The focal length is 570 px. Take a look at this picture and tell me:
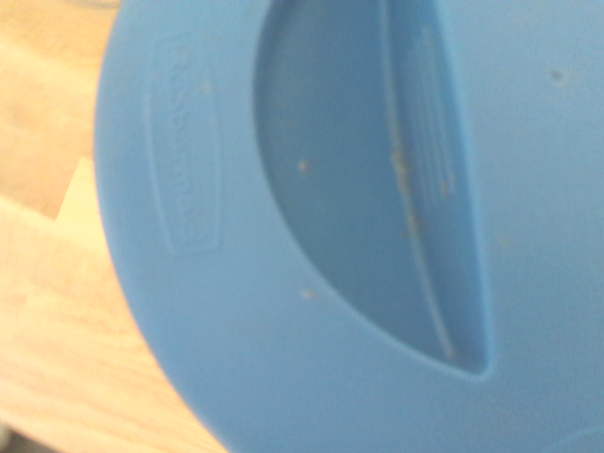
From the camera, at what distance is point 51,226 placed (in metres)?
0.392

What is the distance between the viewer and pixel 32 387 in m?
0.399

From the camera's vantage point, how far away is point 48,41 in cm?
39.1

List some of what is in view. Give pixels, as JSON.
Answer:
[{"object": "blue lid", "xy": [358, 236]}]

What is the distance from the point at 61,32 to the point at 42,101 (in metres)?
0.048

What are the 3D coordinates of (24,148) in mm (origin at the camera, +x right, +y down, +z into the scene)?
(-190, -50, 393)

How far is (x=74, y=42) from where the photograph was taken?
390 millimetres

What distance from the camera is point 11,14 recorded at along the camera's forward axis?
0.391 m

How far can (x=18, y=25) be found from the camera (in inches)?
15.38

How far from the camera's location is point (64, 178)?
39.5 cm

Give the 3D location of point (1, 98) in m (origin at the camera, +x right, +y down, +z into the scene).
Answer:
(-0.205, -0.084, 0.393)

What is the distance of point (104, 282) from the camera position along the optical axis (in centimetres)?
39.0

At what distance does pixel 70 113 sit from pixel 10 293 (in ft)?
0.430
